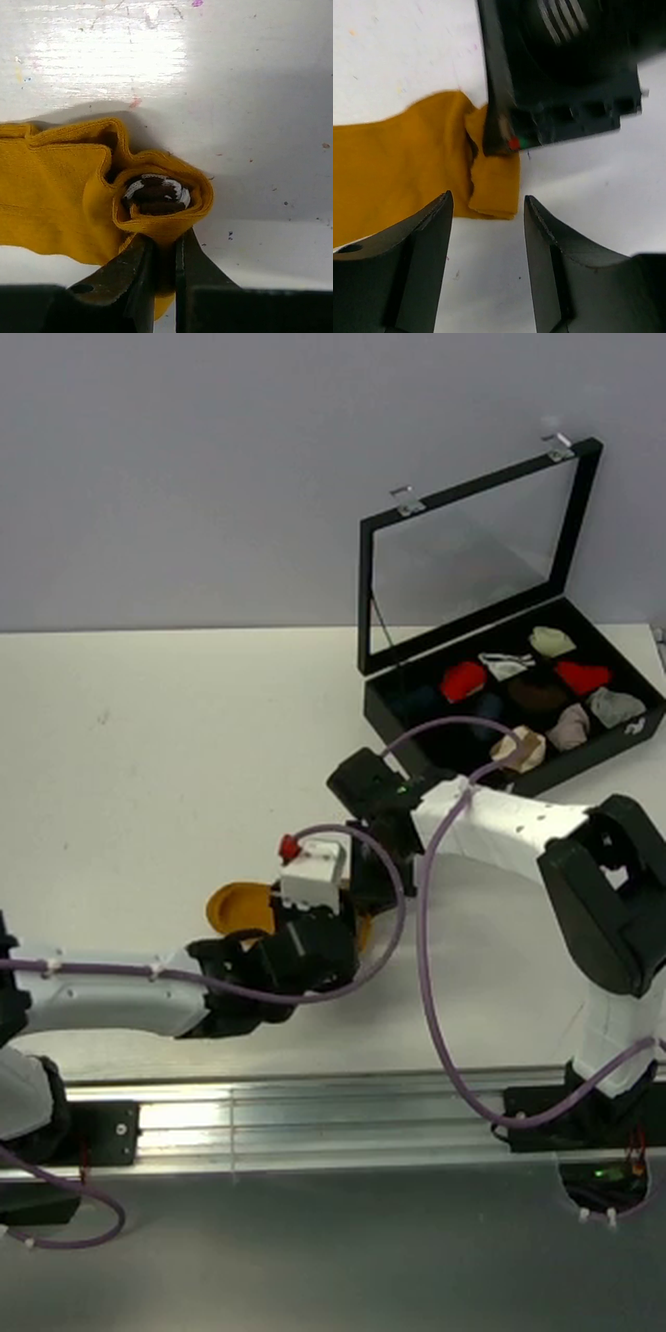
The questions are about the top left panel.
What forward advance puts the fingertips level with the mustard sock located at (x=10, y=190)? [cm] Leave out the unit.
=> 2.1
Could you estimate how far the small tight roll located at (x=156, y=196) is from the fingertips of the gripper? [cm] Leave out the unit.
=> 2.2
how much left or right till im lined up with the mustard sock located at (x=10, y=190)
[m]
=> left: 0.080
